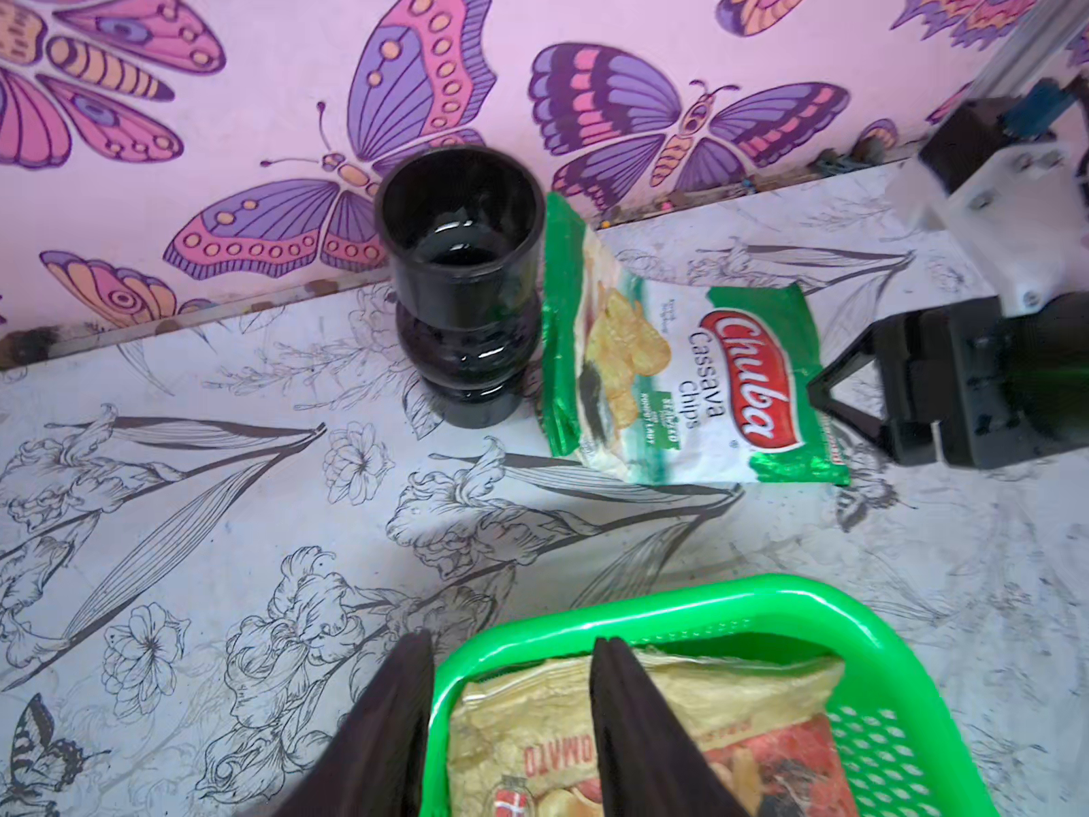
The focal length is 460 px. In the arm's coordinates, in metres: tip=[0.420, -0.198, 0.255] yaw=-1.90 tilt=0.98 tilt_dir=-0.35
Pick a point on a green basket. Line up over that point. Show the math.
Green basket: pixel (783, 619)
Where the gripper would land: (506, 669)
Offset right in the picture ≈ 0.144 m
Offset up in the picture ≈ 0.021 m
Picture right, in the arm's axes = (cos(yaw), sin(yaw)) = (cos(-1.90), sin(-1.90)) = (-0.323, -0.946)
Picture up, in the arm's axes = (-sin(yaw), cos(yaw)) = (0.946, -0.323)
Move = offset right × picture right + offset up × picture up = 0.144 × (-0.323, -0.946) + 0.021 × (0.946, -0.323) = (-0.027, -0.143) m
Goal = tip + move = (0.420, -0.198) + (-0.027, -0.143) = (0.393, -0.341) m
Length of the move = √((-0.027)² + (-0.143)²) = 0.146 m
Lined up before the move (within 0.02 m)? 0.146 ≥ 0.02, so no
